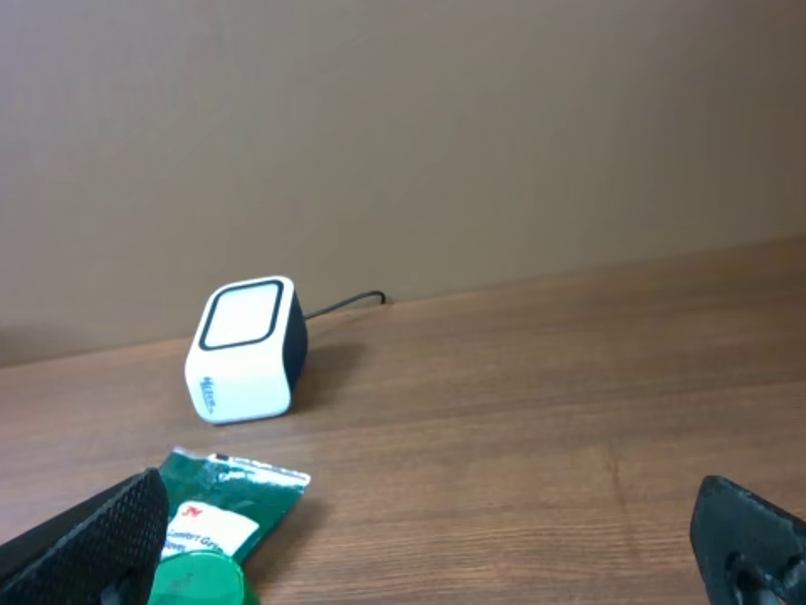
[INFO] Own-frame vertical fingertip shift toward the printed label at (209, 528): down
[INFO] remaining stroke from the jaw tips to the printed label at (209, 528): 17 cm
[INFO] the green-lidded jar L/R of the jaws: left
[INFO] lateral correction for the green package at (235, 494): left: 13 cm
[INFO] camera range to the green-lidded jar: 23 cm
[INFO] the green package at (235, 494) offset from the fingertips along pointing direction: 20 cm
